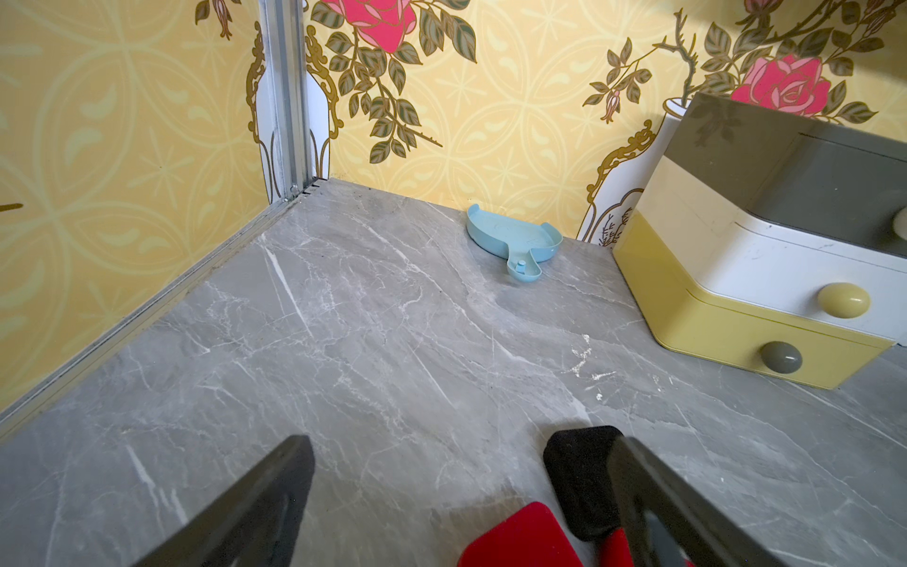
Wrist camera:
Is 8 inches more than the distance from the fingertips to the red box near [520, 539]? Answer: yes
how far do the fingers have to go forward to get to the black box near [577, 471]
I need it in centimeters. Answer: 6.3 centimeters
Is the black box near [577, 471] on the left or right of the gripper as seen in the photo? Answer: right
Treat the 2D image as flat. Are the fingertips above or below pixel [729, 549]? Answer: above
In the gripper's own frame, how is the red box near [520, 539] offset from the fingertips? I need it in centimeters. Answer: 3.4 centimeters to the right, then 10.3 centimeters down, then 2.7 centimeters forward
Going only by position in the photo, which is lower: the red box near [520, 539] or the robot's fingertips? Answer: the red box near [520, 539]
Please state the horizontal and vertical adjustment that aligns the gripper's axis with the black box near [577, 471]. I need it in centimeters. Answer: 7.6 centimeters to the right, then 10.5 centimeters down
